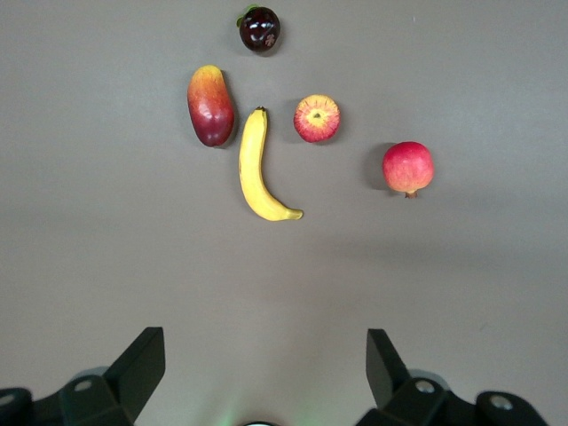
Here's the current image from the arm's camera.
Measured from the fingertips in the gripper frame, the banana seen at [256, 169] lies 3.9 cm to the left, 10.4 cm up and 39.4 cm forward.
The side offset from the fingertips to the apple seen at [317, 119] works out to 5.4 cm to the right.
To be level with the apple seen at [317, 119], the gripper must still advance 35.0 cm.
